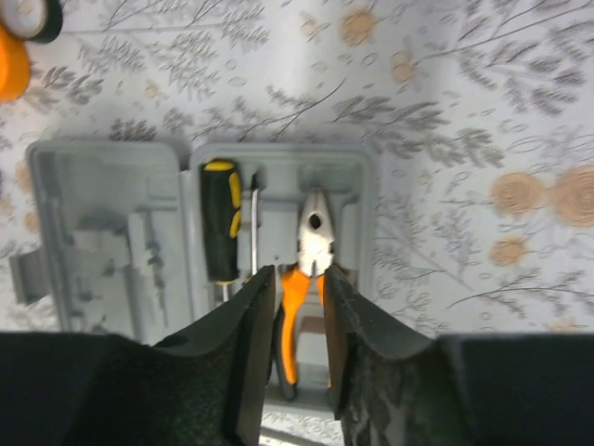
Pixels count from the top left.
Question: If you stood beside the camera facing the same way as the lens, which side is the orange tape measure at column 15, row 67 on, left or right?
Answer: left

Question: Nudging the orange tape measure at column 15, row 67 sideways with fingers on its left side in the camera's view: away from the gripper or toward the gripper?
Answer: toward the gripper

